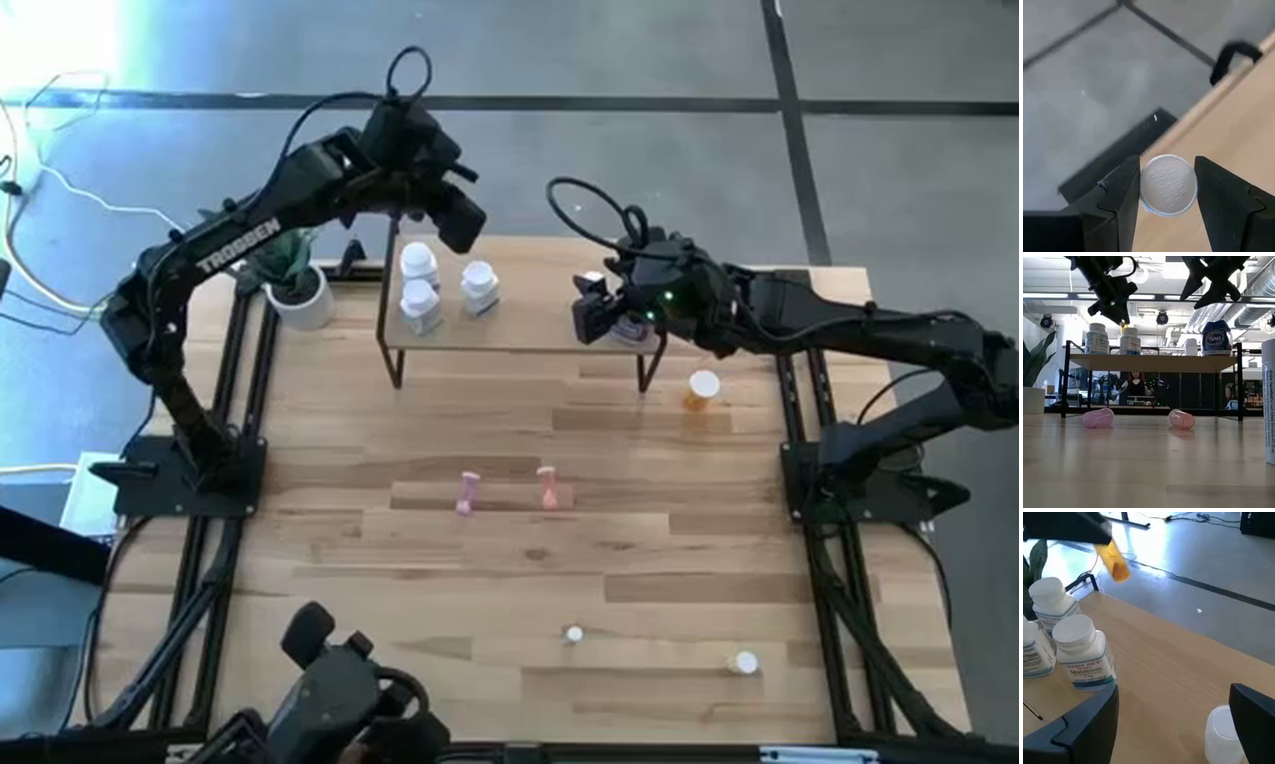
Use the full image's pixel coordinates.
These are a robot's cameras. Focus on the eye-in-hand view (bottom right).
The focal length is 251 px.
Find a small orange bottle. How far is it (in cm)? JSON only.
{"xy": [1112, 558], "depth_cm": 27.4}
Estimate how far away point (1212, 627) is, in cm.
168.1
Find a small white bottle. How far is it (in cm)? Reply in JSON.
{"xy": [1222, 738], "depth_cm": 17.3}
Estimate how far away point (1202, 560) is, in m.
2.28
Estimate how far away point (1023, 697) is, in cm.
29.2
